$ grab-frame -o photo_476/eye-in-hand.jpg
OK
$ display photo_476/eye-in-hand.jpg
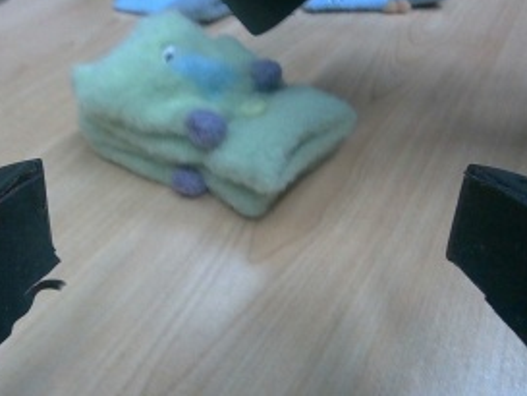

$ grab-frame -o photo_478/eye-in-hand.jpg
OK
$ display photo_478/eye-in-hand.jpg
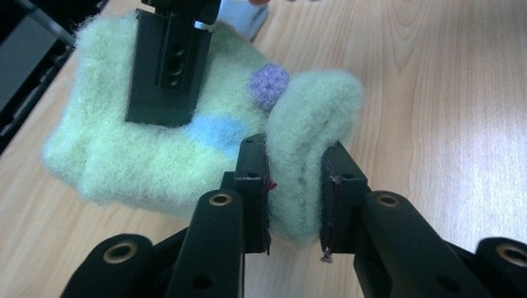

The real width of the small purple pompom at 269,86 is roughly 12 mm.
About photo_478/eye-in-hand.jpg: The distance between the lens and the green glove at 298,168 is 85 mm.
